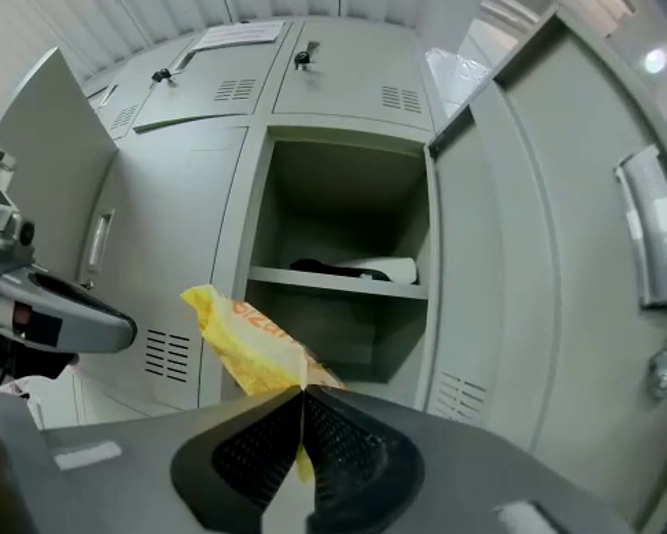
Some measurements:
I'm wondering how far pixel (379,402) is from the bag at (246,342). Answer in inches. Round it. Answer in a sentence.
The distance of the bag at (246,342) from pixel (379,402) is about 3 inches.
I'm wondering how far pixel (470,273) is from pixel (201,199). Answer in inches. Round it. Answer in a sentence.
The distance of pixel (201,199) from pixel (470,273) is about 13 inches.
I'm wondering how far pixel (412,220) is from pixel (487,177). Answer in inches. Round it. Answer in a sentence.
The distance of pixel (487,177) from pixel (412,220) is about 10 inches.
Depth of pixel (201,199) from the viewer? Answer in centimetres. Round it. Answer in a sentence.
Measured from the camera, pixel (201,199) is 24 centimetres away.
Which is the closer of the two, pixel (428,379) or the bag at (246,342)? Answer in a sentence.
Checking pixel (428,379) against the bag at (246,342), the one with less depth is the bag at (246,342).
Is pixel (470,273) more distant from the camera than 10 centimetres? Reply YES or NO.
YES
